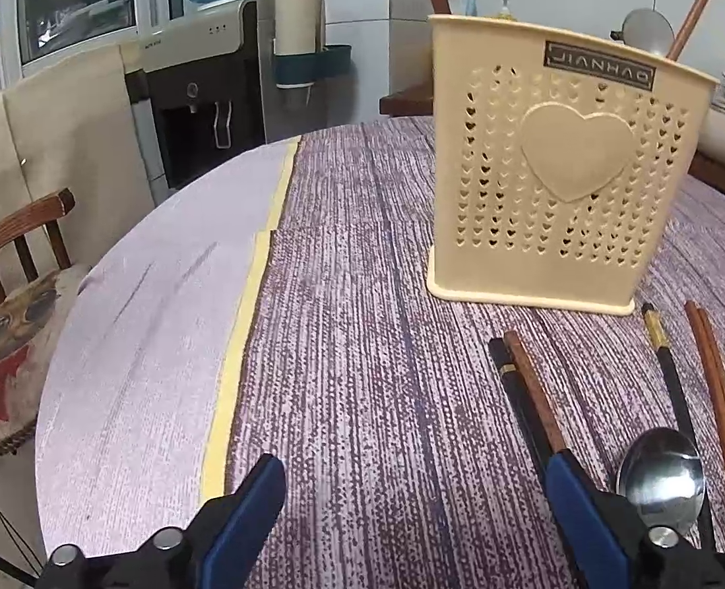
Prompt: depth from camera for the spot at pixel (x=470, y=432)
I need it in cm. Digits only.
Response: 15.7

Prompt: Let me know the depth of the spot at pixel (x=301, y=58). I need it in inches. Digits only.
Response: 25.7

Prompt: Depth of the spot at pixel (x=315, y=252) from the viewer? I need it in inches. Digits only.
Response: 10.9

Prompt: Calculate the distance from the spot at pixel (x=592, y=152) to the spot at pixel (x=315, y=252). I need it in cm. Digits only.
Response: 18.4

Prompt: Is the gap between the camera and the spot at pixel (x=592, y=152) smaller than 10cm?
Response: Nope.

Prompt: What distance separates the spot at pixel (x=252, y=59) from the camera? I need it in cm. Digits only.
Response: 64.0

